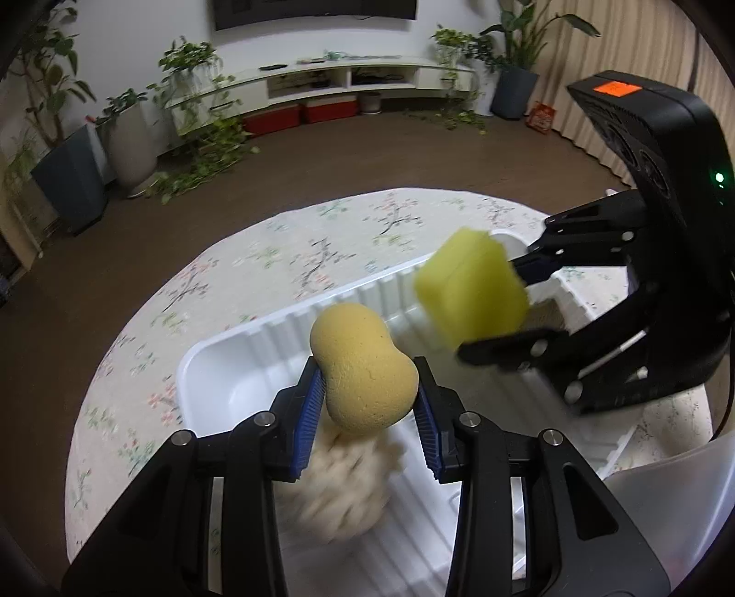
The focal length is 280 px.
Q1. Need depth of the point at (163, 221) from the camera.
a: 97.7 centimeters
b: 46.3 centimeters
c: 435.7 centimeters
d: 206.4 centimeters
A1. a

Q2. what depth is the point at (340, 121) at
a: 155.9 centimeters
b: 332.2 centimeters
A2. a

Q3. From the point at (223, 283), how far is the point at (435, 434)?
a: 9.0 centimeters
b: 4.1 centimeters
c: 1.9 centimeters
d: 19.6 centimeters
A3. d

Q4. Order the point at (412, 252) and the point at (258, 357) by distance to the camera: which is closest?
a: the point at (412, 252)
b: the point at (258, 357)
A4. b

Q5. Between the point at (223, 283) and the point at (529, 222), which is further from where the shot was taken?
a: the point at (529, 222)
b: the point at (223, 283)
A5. a

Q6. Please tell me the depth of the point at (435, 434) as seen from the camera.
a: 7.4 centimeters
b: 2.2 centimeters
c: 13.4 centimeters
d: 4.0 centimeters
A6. a

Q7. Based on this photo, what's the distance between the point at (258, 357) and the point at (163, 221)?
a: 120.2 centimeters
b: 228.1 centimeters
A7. a

